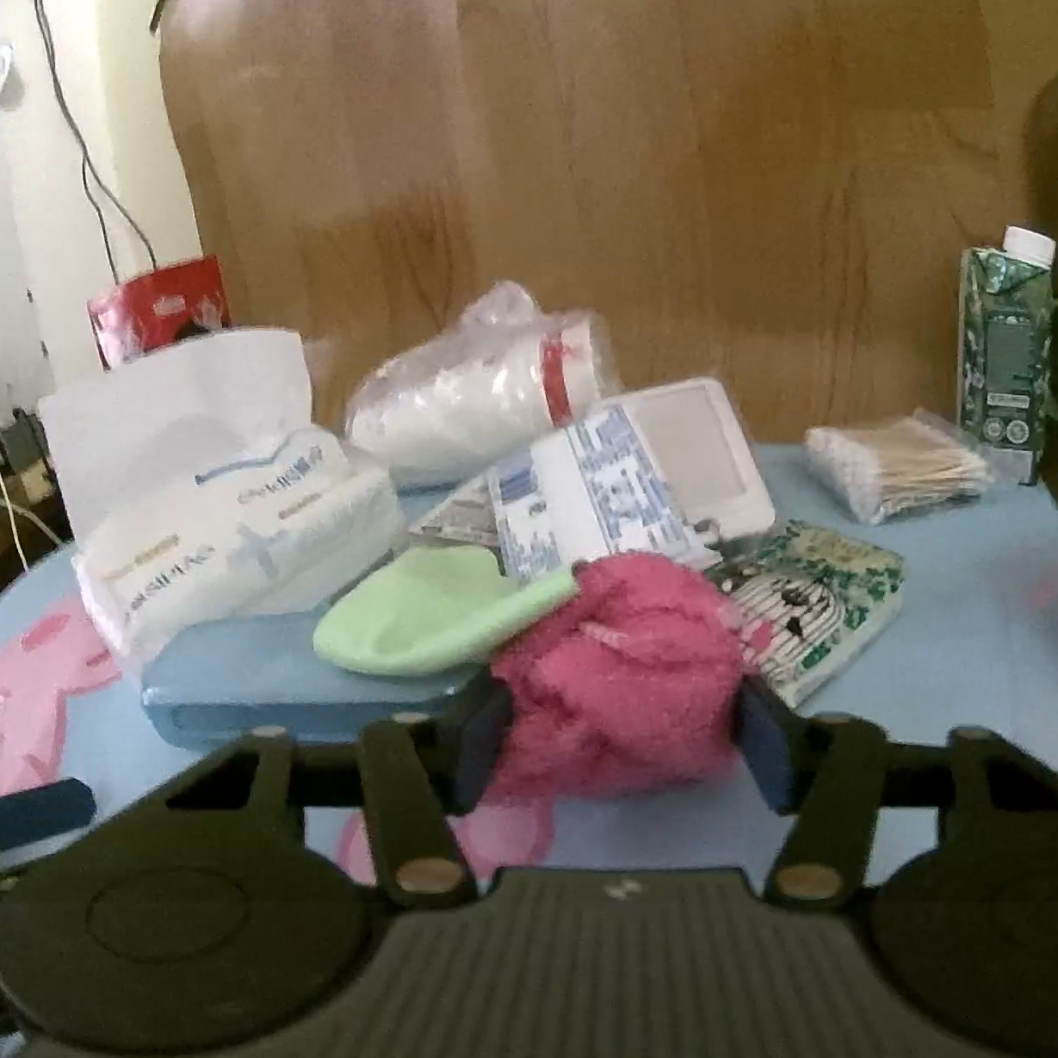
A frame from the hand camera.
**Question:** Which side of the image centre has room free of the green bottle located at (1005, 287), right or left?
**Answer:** Left.

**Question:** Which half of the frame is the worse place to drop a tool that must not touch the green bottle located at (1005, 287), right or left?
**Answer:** Right.

